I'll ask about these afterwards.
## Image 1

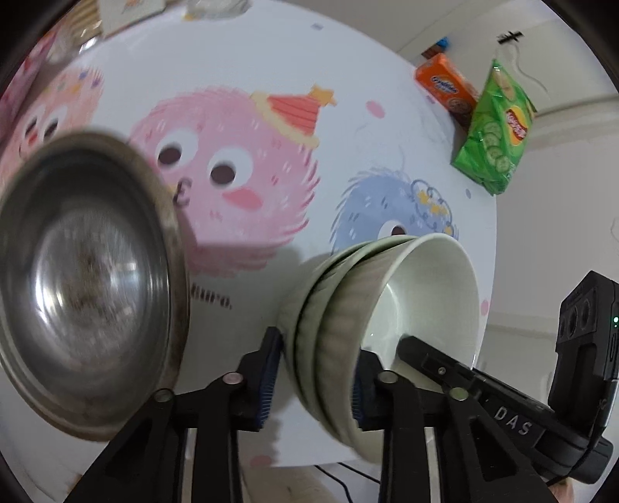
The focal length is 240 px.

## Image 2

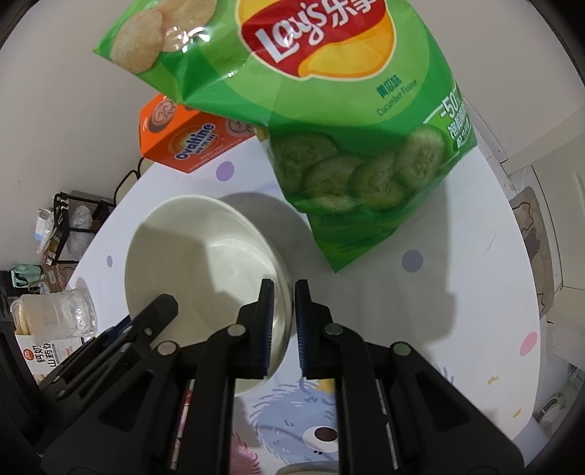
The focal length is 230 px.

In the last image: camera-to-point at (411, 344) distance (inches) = 4.8
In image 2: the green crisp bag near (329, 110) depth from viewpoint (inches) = 2.6
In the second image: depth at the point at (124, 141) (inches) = 26.9
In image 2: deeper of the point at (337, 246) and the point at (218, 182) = point at (218, 182)
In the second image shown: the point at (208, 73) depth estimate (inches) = 2.5
